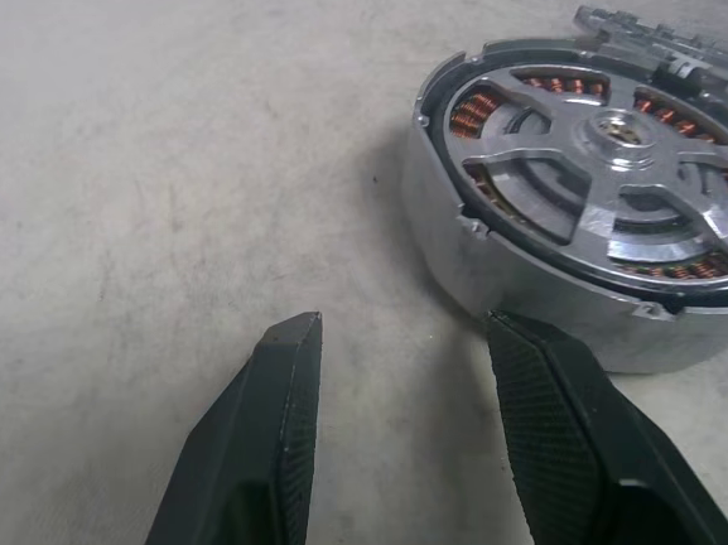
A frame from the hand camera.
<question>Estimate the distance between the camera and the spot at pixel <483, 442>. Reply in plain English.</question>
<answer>I'd say 79mm.</answer>
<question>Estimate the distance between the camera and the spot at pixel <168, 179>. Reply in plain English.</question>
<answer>I'd say 118mm.</answer>
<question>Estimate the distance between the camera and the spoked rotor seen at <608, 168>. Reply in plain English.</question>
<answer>I'd say 106mm.</answer>
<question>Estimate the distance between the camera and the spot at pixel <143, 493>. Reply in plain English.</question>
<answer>I'd say 72mm.</answer>
